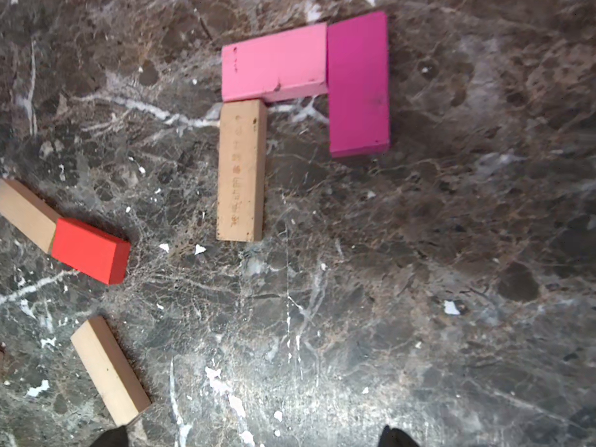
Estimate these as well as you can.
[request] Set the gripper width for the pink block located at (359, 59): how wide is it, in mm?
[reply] approx. 29 mm
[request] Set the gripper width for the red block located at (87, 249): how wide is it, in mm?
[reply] approx. 32 mm
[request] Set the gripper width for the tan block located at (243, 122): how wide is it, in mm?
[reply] approx. 27 mm
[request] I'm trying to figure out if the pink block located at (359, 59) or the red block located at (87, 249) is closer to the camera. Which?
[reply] the pink block
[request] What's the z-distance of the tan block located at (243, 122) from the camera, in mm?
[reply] approx. 189 mm
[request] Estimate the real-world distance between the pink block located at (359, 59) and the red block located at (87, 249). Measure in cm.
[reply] approx. 20.7 cm
